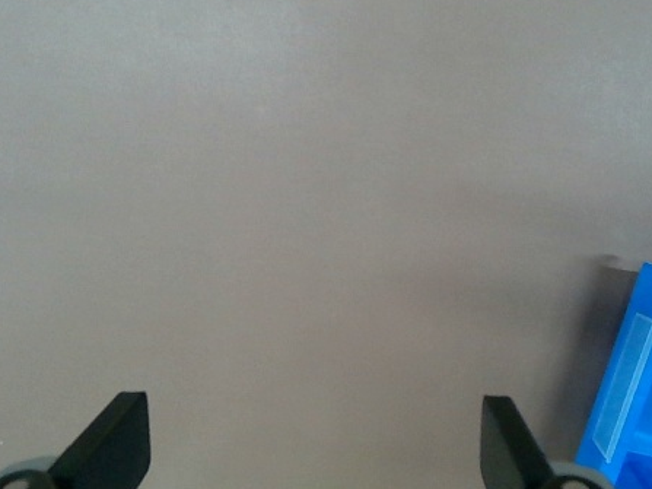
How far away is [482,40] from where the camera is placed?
0.537 meters

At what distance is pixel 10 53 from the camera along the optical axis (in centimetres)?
59.0

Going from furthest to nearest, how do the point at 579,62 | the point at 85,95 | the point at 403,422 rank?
1. the point at 403,422
2. the point at 85,95
3. the point at 579,62

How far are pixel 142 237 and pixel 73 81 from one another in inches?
6.96

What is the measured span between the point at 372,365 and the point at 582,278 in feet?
0.799

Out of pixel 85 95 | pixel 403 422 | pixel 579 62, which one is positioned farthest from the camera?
pixel 403 422

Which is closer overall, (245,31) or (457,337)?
(245,31)

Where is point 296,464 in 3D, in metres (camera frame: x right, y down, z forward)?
(-0.033, 0.255, 0.670)

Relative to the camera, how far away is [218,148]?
590 mm

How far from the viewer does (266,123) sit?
1.900 ft

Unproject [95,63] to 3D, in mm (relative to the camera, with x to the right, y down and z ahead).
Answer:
(-237, -187, 583)

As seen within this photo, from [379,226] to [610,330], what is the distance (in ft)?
0.888

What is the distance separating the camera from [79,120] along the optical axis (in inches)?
23.61

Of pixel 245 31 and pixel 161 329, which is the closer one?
pixel 245 31

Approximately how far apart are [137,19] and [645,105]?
0.514 m

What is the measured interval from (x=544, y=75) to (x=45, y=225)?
550 mm

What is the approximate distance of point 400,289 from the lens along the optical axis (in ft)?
1.989

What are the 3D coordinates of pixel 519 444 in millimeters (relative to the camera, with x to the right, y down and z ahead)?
(42, 44, 123)

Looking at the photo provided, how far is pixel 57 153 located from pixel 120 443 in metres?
0.549

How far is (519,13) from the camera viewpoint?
527 millimetres

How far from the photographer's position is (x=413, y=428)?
64.4cm

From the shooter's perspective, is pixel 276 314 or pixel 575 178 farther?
pixel 276 314

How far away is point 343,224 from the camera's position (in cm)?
59.6
